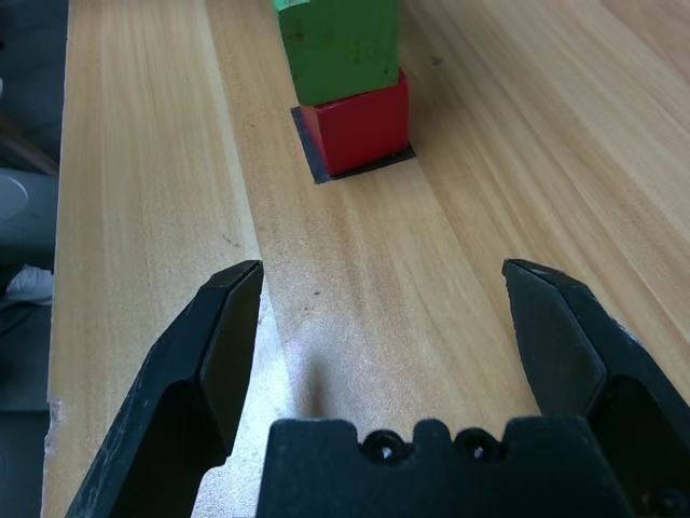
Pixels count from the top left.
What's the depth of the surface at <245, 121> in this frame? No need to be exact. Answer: approximately 9 inches
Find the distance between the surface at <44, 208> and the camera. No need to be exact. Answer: approximately 16 inches
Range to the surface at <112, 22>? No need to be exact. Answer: approximately 11 inches
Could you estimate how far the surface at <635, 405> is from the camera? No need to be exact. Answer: approximately 3 inches
